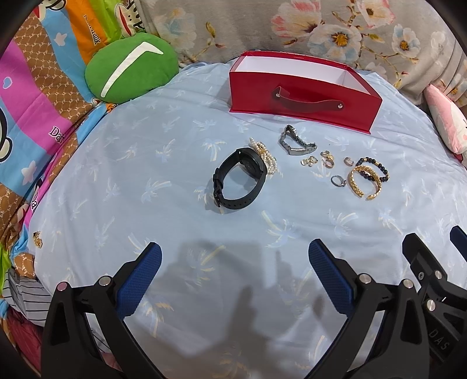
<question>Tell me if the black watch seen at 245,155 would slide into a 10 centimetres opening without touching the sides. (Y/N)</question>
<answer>Y</answer>
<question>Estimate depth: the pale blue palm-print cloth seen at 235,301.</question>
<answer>roughly 15.8 centimetres</answer>
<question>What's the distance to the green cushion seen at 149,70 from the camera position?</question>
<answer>roughly 48.7 centimetres</answer>
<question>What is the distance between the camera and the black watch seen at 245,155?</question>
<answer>roughly 22.7 centimetres</answer>
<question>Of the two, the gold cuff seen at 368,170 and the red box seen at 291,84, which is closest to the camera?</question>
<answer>the gold cuff</answer>
